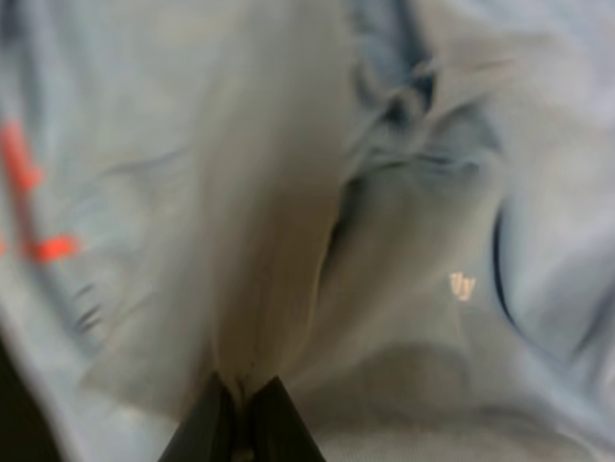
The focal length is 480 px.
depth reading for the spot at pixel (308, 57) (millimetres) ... 154
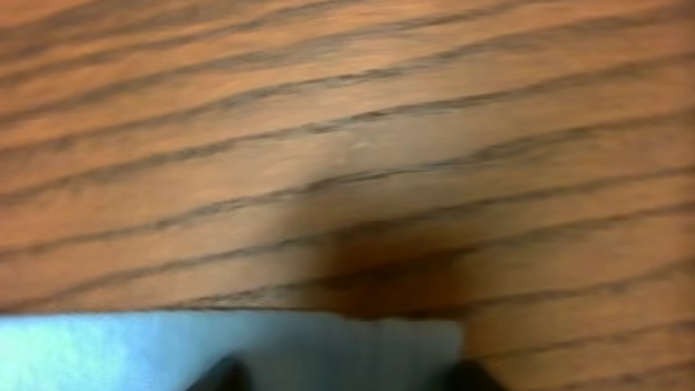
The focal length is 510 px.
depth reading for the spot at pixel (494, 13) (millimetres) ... 104
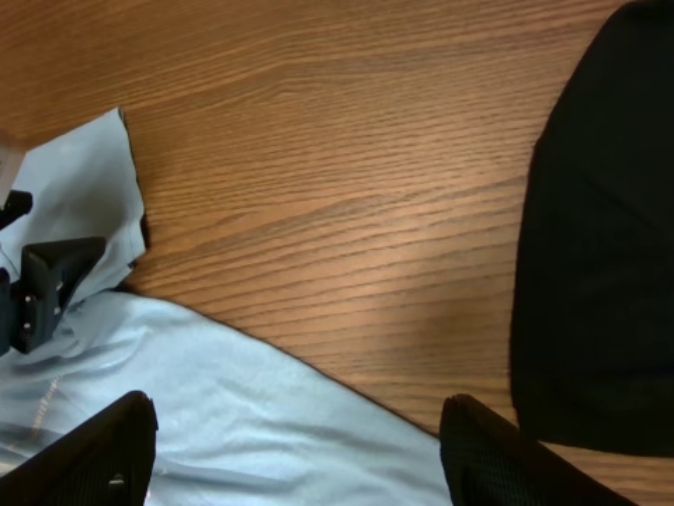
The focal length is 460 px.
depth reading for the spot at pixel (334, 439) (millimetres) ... 309
